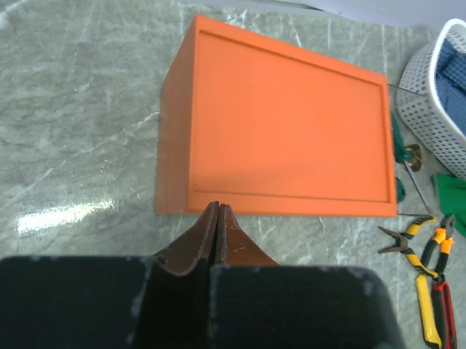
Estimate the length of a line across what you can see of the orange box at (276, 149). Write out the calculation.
True size ≈ 16.0 cm
Opposite edges: (275, 213), (278, 40)
Apparent size = √((278 − 275)² + (213 − 40)²) = 173 px
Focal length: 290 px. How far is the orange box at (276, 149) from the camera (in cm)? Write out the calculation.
Distance = focal length × true size / apparent size = 290 × 16.0 / 173 = 26.8 cm
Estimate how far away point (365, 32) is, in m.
0.555
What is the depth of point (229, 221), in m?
0.114
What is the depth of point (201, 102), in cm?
22.7
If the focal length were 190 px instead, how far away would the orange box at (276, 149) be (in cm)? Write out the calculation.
Distance = focal length × true size / apparent size = 190 × 16.0 / 173 = 17.6 cm
